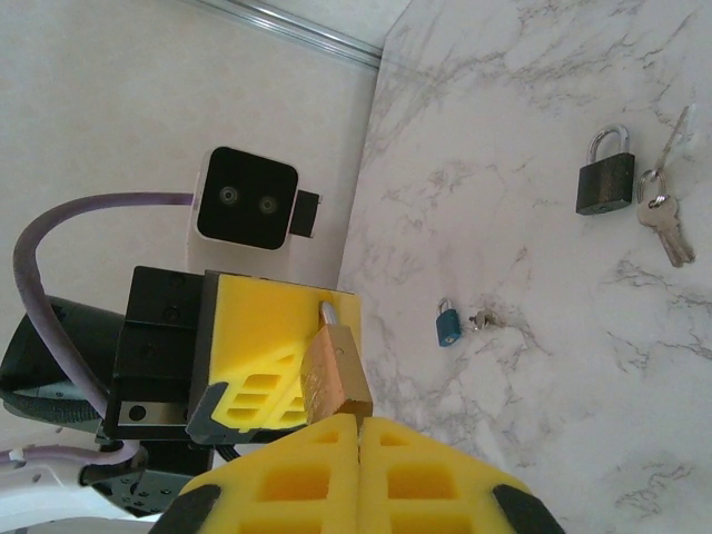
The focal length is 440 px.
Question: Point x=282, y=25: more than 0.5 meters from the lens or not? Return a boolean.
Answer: True

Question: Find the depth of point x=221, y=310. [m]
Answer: In camera coordinates, point x=221, y=310 has a depth of 0.131 meters.

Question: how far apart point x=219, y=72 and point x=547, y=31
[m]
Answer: The real-world distance between point x=219, y=72 and point x=547, y=31 is approximately 0.600 meters.

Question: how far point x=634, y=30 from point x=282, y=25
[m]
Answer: Point x=634, y=30 and point x=282, y=25 are 0.677 meters apart.

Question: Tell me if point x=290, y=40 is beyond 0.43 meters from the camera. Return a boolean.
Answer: True

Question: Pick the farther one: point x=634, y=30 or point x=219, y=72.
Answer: Given point x=634, y=30 and point x=219, y=72, the farther one from the lens is point x=219, y=72.

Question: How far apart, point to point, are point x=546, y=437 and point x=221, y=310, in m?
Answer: The Euclidean distance from point x=546, y=437 to point x=221, y=310 measures 0.218 meters.

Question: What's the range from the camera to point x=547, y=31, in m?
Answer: Point x=547, y=31 sits 0.338 meters from the camera.

